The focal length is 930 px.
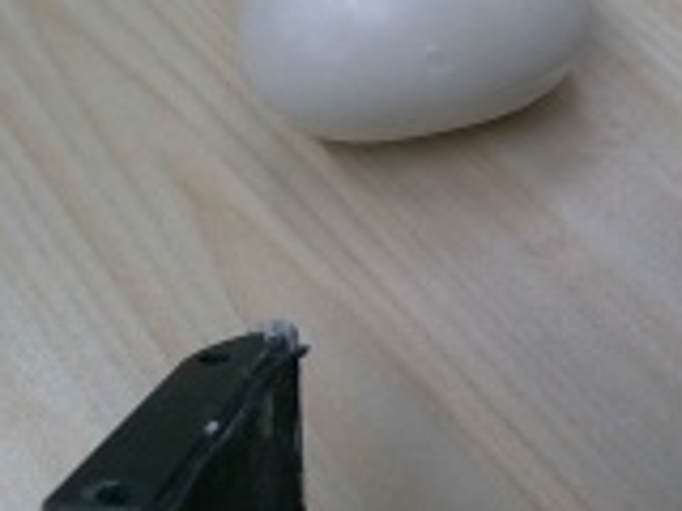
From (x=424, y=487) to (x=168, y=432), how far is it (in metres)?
0.058

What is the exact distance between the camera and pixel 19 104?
170 millimetres

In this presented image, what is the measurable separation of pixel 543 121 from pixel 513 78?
0.83 inches

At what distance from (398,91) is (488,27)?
15mm

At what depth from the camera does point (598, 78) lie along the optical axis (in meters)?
0.150

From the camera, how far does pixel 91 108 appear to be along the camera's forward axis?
167mm

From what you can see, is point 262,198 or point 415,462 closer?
point 415,462

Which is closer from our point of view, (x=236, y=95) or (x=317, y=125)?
(x=317, y=125)

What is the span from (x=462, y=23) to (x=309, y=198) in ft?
0.128

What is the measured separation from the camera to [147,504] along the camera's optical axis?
2.63 inches

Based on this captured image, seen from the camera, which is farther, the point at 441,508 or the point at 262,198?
the point at 262,198

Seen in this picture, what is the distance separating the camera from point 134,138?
162mm

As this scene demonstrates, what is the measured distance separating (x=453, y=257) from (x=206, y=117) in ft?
0.162

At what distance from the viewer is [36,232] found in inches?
6.22

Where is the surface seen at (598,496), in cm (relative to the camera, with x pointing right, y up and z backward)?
(3.5, -3.3, -12.0)

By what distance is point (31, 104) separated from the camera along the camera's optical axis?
0.170 metres

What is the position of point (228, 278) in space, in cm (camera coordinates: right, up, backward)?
(-1.6, -0.4, -14.7)

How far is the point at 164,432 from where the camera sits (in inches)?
3.03

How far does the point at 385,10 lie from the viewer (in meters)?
0.128

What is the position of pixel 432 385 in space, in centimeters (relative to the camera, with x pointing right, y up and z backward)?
(1.3, -1.9, -13.2)
